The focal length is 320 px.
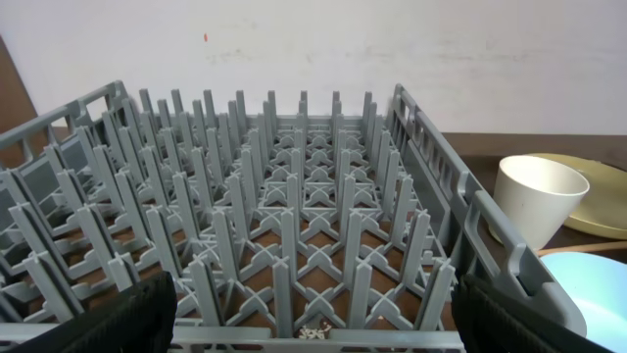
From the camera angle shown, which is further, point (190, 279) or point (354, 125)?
point (354, 125)

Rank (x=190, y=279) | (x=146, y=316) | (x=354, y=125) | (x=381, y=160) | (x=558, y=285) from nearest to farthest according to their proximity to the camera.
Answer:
(x=146, y=316) < (x=558, y=285) < (x=190, y=279) < (x=381, y=160) < (x=354, y=125)

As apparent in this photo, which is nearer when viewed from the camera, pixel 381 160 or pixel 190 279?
pixel 190 279

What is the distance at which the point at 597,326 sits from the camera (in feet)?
0.858

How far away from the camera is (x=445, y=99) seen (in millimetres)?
581

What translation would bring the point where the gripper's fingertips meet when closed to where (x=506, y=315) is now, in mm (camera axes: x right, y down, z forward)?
(43, -3, -25)

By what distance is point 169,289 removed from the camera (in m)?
0.092

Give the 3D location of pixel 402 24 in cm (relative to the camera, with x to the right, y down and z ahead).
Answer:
(14.2, -25.3, 52.3)

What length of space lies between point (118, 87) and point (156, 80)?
0.209 feet

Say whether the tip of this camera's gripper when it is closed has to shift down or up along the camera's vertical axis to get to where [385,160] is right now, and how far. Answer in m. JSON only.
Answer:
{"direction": "up", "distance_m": 0.054}

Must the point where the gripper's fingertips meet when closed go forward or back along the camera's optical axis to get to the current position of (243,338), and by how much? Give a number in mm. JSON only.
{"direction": "forward", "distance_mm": 57}

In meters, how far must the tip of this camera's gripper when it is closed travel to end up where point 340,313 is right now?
0.192

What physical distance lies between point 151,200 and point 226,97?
0.260 meters

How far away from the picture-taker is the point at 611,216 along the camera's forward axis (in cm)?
38.9

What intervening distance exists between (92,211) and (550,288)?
1.052 ft

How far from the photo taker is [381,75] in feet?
1.846

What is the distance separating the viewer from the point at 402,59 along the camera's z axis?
0.549 m

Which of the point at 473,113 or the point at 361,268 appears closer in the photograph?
the point at 361,268

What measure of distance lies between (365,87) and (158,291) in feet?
1.776

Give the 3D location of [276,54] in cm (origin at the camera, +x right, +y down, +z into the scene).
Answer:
(-6.8, -21.2, 54.8)

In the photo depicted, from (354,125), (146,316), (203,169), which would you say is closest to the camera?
(146,316)

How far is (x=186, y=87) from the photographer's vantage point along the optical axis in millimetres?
577

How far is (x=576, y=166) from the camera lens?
47.0 cm

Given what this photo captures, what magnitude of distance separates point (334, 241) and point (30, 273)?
246mm

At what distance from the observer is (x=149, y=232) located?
33.2cm

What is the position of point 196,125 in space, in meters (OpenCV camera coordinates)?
(-0.200, -0.088, 0.532)

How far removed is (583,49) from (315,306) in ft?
2.040
